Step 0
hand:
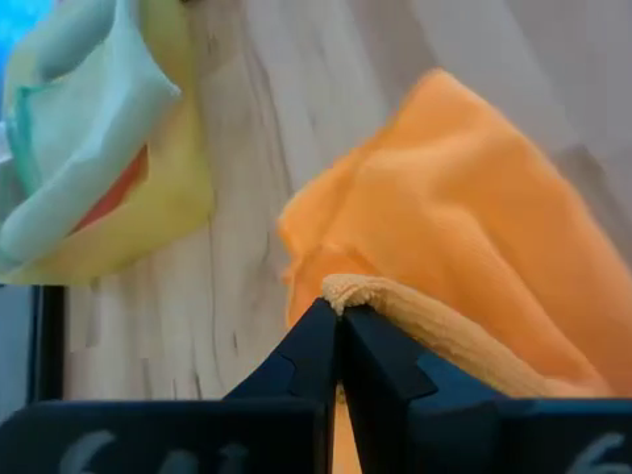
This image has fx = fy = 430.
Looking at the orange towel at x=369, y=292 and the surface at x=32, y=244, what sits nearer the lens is the orange towel at x=369, y=292.
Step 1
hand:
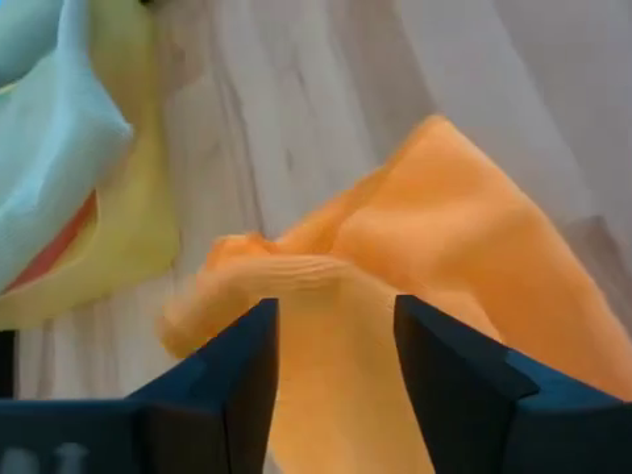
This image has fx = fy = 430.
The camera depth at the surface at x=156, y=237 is 26 centimeters.
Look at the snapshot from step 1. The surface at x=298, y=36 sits 28 centimeters from the camera.
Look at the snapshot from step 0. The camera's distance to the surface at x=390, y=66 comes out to 27 centimeters.
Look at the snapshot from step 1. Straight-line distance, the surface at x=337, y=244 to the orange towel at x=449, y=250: 5 centimeters.
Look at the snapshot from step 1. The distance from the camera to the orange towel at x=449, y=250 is 18 centimeters.
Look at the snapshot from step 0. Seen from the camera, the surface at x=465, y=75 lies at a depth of 25 centimeters.
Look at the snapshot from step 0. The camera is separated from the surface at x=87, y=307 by 35 centimeters.
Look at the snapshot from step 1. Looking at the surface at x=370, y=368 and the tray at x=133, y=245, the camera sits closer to the surface at x=370, y=368.
